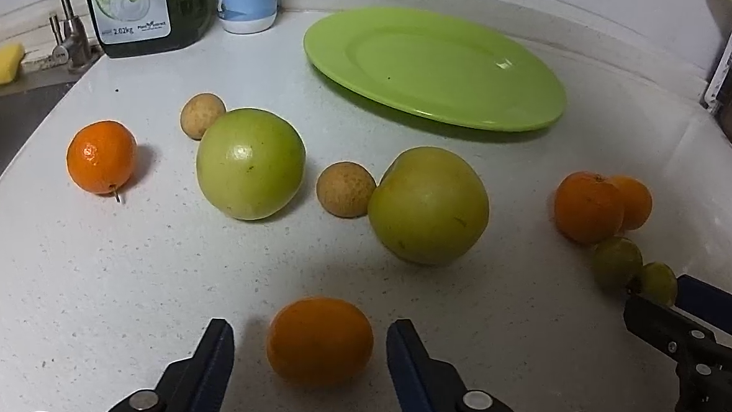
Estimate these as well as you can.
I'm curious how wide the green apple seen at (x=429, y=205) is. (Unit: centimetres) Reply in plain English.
I'd put it at 4.6 centimetres.
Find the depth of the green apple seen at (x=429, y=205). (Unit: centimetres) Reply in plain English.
13.7 centimetres.
